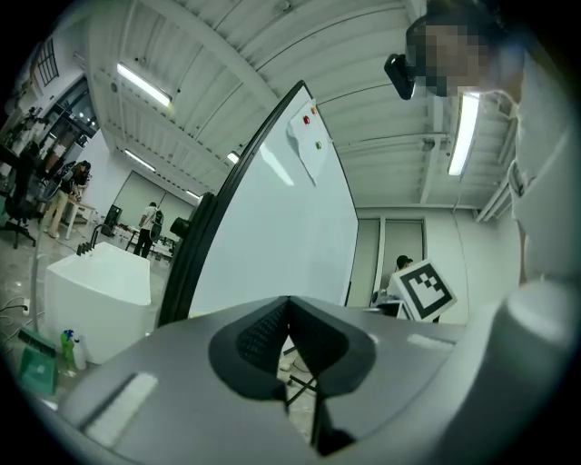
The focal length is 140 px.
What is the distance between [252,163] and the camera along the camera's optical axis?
0.224m

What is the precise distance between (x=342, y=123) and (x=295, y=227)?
1652 mm

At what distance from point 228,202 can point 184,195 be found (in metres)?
5.845

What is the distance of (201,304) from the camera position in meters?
0.157

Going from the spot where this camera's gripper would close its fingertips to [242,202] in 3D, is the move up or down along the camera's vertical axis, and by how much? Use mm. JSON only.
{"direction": "up", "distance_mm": 102}

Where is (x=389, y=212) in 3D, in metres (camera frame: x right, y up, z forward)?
(1.848, 0.367, 2.210)

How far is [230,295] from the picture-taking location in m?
0.198

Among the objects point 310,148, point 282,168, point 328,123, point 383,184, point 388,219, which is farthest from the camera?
point 388,219

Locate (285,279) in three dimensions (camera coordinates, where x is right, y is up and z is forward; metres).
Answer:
(-0.012, -0.114, 0.318)

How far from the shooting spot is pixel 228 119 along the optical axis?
5.076 ft

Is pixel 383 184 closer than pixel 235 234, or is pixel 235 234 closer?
pixel 235 234

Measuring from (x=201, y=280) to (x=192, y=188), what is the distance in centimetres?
507.8

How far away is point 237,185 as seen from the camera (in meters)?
0.199

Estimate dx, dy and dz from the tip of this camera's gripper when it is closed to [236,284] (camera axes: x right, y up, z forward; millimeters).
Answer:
(-97, -34, 99)

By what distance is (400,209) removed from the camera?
2.106 meters

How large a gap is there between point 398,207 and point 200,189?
17.098 ft

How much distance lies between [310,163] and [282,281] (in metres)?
0.339

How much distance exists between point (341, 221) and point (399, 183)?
1981mm

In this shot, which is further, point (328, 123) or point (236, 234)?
point (328, 123)

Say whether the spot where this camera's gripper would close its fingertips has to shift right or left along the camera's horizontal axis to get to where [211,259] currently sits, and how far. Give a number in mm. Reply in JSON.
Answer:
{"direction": "left", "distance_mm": 118}

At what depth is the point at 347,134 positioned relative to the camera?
139.0 centimetres

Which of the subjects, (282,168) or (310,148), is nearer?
(282,168)

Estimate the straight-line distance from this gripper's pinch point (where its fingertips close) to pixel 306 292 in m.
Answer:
0.334

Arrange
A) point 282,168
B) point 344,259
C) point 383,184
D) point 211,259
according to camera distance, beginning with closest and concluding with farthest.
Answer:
1. point 211,259
2. point 282,168
3. point 344,259
4. point 383,184

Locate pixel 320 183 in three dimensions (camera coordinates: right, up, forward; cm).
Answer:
(10.6, 17.0, 45.6)

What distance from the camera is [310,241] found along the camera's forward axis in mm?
410

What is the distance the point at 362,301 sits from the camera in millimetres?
1990
